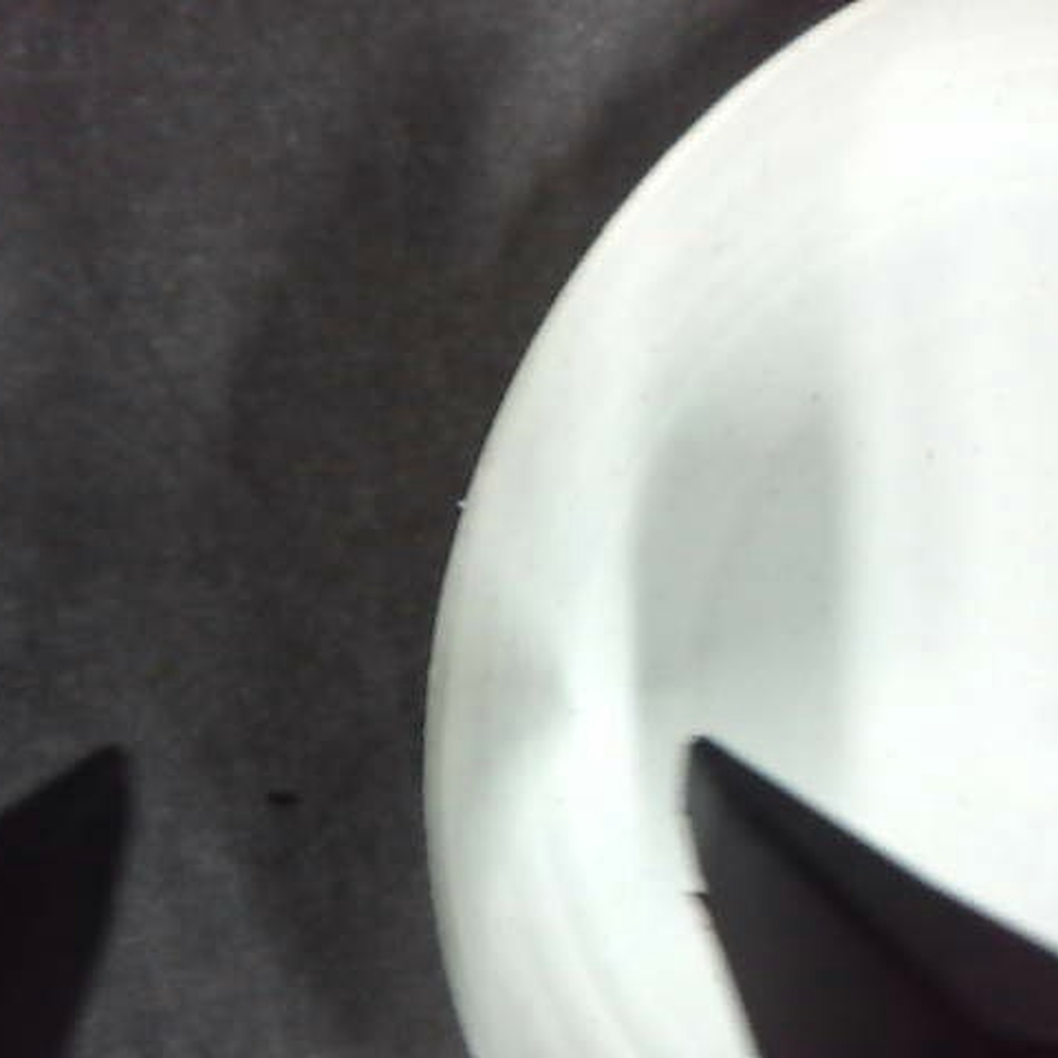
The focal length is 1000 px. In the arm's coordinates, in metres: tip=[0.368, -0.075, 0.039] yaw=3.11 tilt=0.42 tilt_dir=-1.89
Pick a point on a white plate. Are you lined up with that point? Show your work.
White plate: at (781, 519)
Going straight down, the gripper lands at: (416, 770)
Offset right in the picture ≈ 0.054 m
Offset up in the picture ≈ 0.032 m
Picture right, in the arm's axes = (cos(yaw), sin(yaw)) = (cos(3.11), sin(3.11)) = (-1.000, 0.032)
Picture up, in the arm's axes = (-sin(yaw), cos(yaw)) = (-0.032, -1.000)
Move = offset right * picture right + offset up * picture up = 0.054 * (-1.000, 0.032) + 0.032 * (-0.032, -1.000) = (-0.055, -0.030) m
Target = tip + move = (0.368, -0.075) + (-0.055, -0.030) = (0.313, -0.105) m
Distance to move = sqrt((-0.055)^2 + (-0.030)^2) = 0.063 m
Lined up (within 0.02 m)? 0.063 >= 0.02, so no
